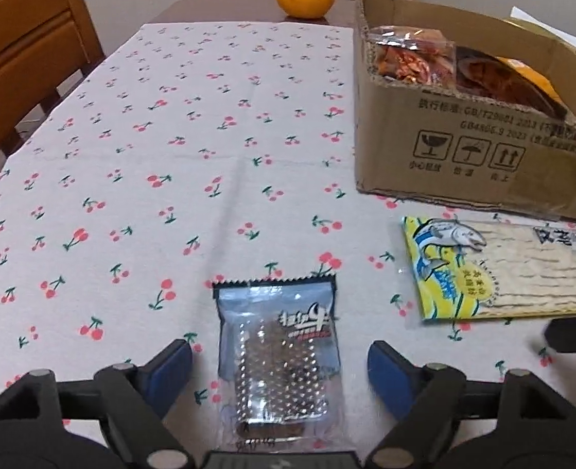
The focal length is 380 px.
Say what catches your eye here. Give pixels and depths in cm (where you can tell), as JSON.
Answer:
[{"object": "long yellow fish-strip pack", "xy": [521, 270], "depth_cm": 18.9}, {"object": "small clear-and-blue jerky packet", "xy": [277, 352]}]

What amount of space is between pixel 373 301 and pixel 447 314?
38 millimetres

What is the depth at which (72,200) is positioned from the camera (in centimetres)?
23.3

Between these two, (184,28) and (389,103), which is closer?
(389,103)

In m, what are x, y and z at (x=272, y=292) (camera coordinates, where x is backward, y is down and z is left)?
(-0.166, 0.025, 0.007)

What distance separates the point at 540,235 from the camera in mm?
206

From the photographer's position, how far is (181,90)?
32.7 centimetres

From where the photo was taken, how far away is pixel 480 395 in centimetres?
8.7

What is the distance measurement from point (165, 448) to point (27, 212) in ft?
0.78

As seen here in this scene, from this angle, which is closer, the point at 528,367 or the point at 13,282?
the point at 528,367

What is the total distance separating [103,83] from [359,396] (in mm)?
376

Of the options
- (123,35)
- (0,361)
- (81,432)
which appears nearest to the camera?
(81,432)

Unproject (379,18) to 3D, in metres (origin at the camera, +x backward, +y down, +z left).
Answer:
(-0.364, -0.237, -0.100)

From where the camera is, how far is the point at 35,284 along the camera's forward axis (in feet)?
0.61

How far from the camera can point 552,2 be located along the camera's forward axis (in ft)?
3.08

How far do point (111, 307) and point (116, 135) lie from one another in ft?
0.53

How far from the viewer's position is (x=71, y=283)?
0.19m

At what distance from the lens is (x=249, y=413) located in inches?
5.02
